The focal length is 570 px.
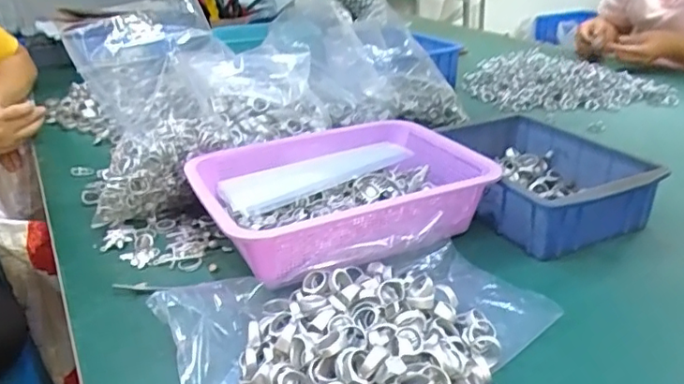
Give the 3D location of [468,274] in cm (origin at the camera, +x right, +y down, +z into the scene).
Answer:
(12.3, 8.1, 55.5)

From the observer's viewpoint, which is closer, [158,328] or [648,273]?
[158,328]

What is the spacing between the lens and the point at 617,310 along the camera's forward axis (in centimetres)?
51.3

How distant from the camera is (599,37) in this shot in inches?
48.98

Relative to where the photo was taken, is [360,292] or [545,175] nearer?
[360,292]

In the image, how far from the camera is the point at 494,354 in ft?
1.480

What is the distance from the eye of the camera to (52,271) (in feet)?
3.040

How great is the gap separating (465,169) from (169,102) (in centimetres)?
53.5

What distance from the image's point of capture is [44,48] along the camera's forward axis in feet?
4.716

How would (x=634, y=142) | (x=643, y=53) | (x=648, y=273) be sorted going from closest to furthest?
(x=648, y=273)
(x=634, y=142)
(x=643, y=53)

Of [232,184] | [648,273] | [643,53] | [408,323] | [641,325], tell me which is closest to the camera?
[408,323]

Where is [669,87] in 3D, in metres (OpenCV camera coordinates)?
(0.599, -0.191, 1.044)

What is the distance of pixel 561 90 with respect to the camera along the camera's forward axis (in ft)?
3.385

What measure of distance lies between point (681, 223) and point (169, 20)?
0.641 metres

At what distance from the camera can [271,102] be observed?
0.805 metres

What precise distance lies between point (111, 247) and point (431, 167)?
0.373 meters

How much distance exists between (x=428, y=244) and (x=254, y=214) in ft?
0.637

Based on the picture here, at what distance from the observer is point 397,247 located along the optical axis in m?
0.576

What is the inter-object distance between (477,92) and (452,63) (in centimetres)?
8.5

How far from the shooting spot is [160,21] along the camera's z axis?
2.150 ft

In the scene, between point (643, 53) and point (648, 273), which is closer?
point (648, 273)

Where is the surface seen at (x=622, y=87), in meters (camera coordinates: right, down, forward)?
(0.511, -0.190, 1.039)

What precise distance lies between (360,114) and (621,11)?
2.882 ft
